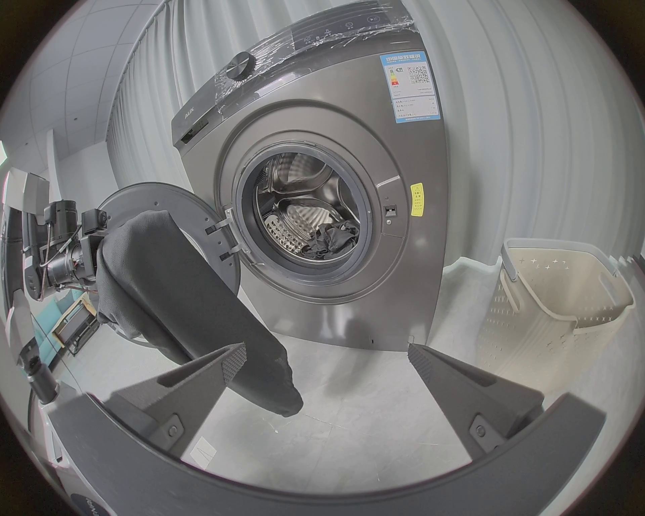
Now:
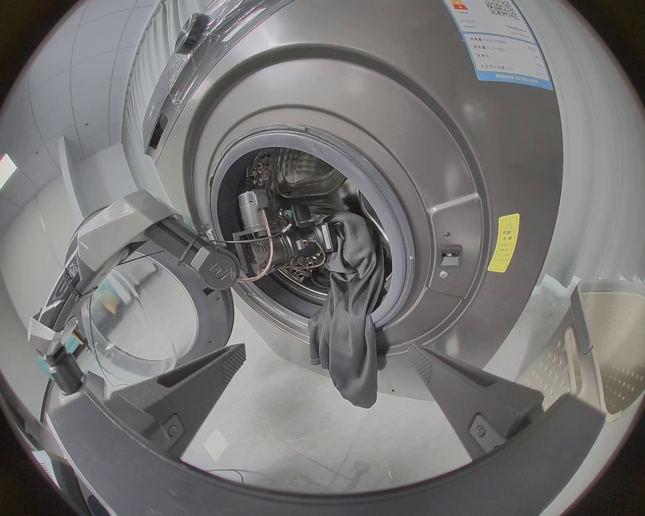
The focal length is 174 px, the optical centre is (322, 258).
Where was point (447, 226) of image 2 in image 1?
[386, 193]
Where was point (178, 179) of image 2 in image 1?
[208, 169]
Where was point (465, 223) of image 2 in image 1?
[395, 190]
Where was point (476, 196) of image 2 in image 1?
[398, 177]
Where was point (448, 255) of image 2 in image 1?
[389, 210]
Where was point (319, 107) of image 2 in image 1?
[321, 134]
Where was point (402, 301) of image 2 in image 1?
[368, 242]
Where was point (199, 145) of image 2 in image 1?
[234, 145]
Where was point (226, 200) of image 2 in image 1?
[248, 186]
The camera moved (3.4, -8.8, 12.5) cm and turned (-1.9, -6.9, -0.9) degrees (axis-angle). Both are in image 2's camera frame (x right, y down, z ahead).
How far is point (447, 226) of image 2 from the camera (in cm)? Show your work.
Match in image 1: (386, 193)
Lens distortion: too large to triangulate
Depth by eye ≈ 12.7 cm
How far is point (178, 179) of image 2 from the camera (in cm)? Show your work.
Match in image 1: (208, 169)
Lens distortion: too large to triangulate
Depth by eye ≈ 24.7 cm
